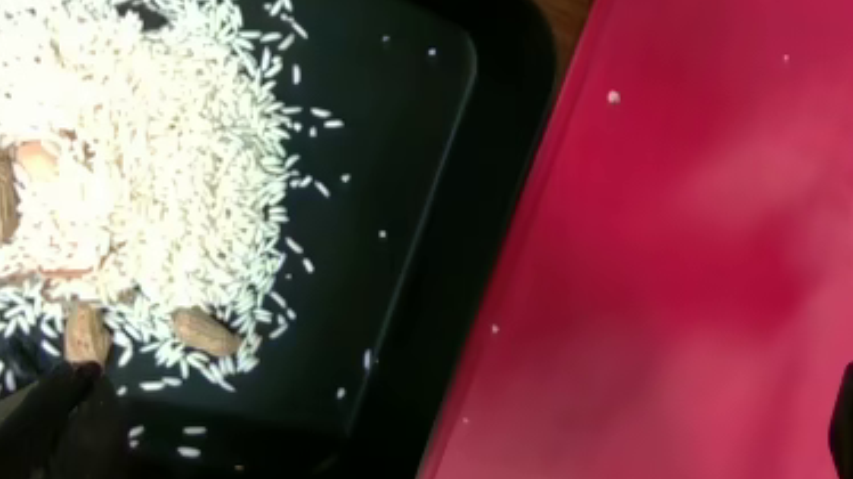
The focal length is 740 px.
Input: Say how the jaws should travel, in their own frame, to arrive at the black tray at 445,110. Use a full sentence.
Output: In the end effector's own frame, reaching the black tray at 445,110 takes a move of 0.5in to the left, 1.3in down and 6.5in forward.
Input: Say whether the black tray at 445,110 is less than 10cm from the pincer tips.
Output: No
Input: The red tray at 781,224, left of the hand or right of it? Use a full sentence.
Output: With respect to the fingers, the red tray at 781,224 is located on the right.
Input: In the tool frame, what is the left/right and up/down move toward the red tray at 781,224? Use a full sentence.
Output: Aligning the claw with the red tray at 781,224 in the gripper's frame takes 5.2in to the right and 4.1in down.
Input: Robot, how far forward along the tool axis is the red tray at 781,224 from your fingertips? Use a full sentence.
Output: Ignoring sideways offset, the red tray at 781,224 is ahead of the fingertips along the approach axis by 8.1in.
